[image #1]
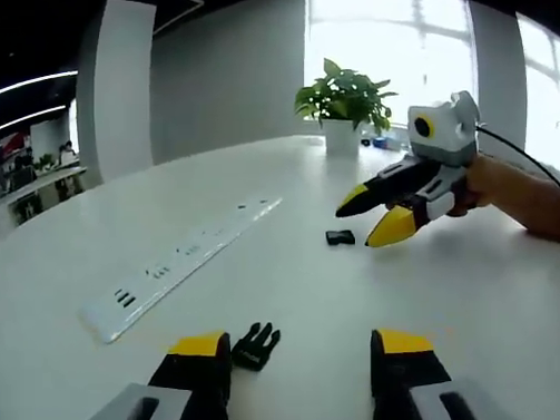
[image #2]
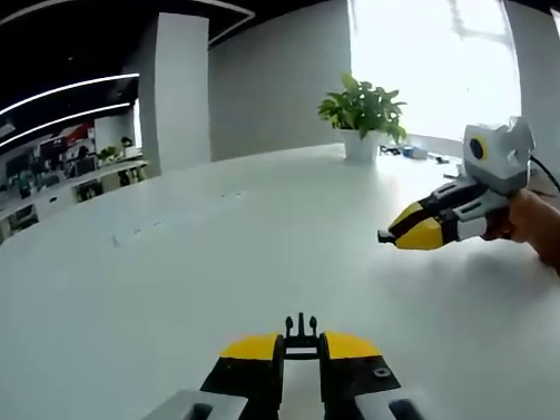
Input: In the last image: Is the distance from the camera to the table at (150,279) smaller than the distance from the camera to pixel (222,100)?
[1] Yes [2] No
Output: 1
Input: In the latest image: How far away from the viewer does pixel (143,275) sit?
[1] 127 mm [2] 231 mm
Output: 2
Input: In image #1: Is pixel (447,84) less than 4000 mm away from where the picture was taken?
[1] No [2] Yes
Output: 2
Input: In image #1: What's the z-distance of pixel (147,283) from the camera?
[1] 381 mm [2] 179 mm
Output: 2
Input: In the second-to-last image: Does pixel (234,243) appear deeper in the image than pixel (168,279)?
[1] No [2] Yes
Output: 2
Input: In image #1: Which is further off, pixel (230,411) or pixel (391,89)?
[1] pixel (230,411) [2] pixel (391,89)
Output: 2
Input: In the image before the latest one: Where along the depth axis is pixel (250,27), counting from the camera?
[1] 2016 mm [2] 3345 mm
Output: 1
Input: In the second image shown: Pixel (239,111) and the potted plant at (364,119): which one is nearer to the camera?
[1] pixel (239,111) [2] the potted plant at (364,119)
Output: 2
